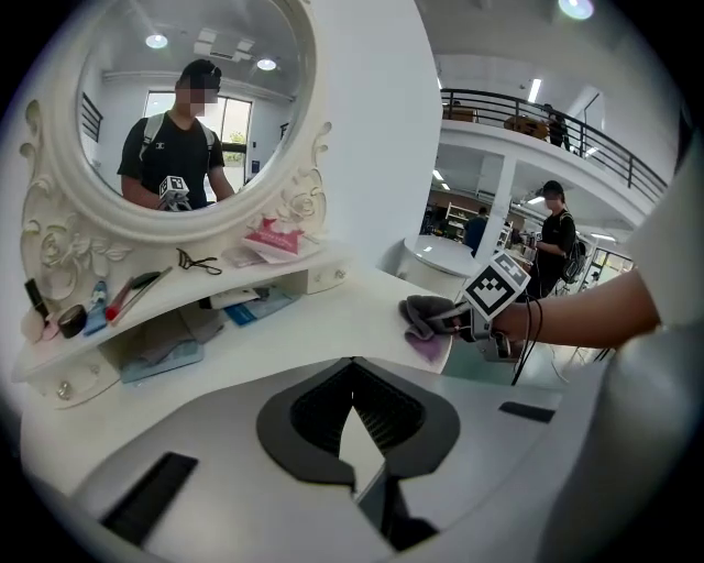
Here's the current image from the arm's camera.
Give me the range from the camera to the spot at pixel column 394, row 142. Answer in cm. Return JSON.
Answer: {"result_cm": 59.4}
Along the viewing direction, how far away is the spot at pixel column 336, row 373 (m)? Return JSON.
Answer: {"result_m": 0.086}
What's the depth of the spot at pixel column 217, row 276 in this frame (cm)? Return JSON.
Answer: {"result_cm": 22.2}
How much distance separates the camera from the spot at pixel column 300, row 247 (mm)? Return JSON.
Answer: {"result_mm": 323}
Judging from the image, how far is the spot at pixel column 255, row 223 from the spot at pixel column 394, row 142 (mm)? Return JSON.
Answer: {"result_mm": 687}
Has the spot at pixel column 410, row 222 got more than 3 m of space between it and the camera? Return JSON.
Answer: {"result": false}
